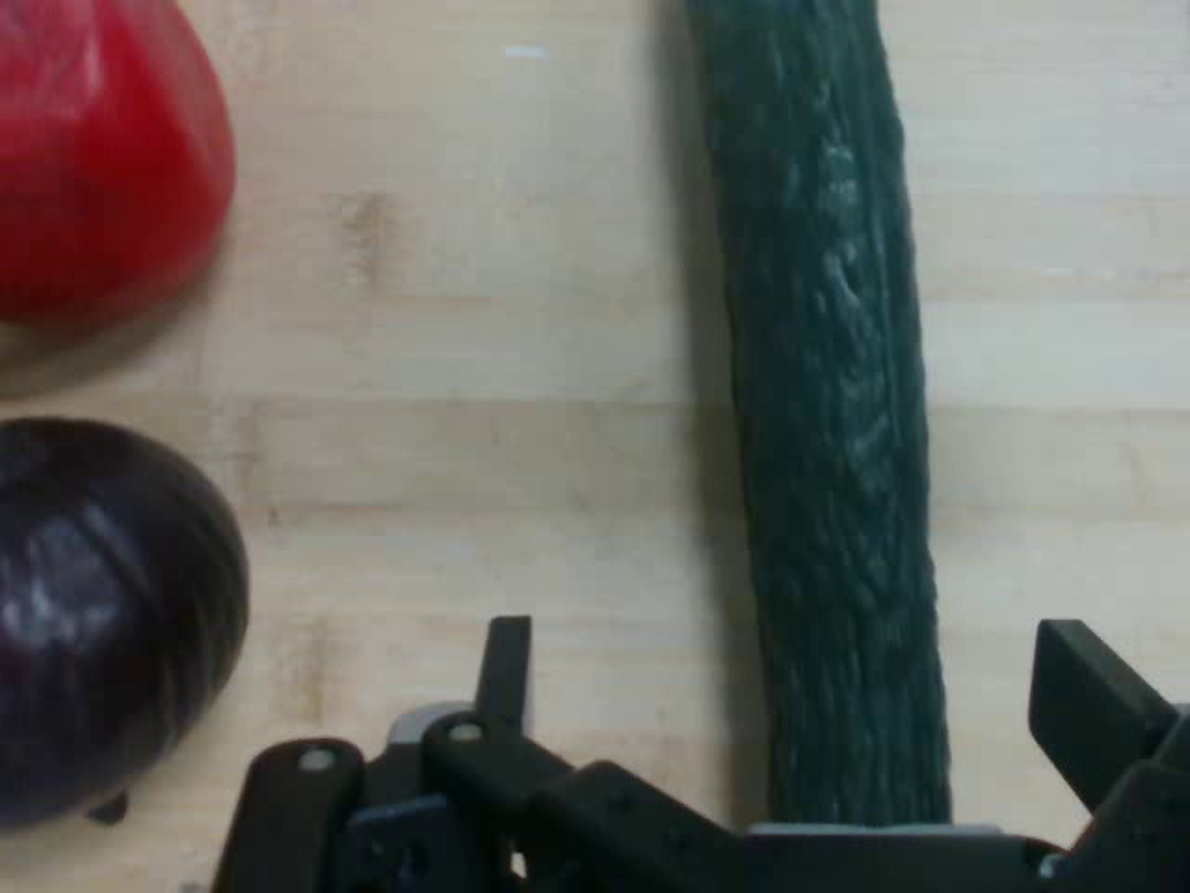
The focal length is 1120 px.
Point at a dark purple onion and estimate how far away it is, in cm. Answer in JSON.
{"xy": [93, 616], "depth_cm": 18.2}
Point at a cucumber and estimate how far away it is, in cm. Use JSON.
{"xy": [830, 373], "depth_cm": 21.2}
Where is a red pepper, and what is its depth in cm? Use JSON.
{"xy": [93, 170], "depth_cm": 20.0}
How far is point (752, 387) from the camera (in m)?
0.221
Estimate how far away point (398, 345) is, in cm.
25.3
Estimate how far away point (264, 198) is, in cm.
25.8
